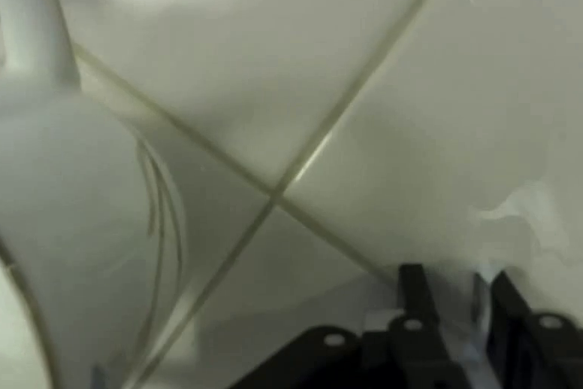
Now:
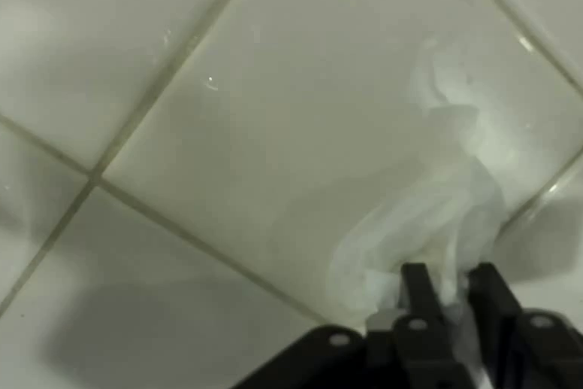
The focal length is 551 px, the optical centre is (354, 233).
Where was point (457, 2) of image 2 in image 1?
out of view
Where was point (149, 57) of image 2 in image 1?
[336, 78]
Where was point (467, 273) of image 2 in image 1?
moved
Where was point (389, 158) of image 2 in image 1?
[560, 170]
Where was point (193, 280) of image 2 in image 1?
[360, 304]
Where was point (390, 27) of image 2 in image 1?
[560, 39]
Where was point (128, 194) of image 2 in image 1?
[304, 213]
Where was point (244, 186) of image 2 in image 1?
[416, 202]
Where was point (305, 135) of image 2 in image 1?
[477, 149]
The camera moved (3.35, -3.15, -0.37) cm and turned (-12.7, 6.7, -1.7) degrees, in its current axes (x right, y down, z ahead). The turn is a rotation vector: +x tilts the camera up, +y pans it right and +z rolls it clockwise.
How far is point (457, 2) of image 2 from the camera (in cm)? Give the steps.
Match in image 1: out of view, so can't triangulate
Estimated depth ≈ 15.1 cm
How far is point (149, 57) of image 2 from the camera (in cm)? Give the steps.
Match in image 1: (336, 78)
Lens distortion: small
Without the rotation = (336, 78) rotated by (12.7, -6.7, 1.7) degrees = (273, -69)
Shift in y = -69 − 57 = -126 px
Pixels from centre = -69 − 233 = -302 px
Depth = (focal length × move down − pixels from centre × move ahead) / shift = (551 × (-3.15) − (-302) × (-0.37)) / (-126) = (-1735.65 − 111.74) / (-126) = -1847.39 / (-126) = 14.7 cm
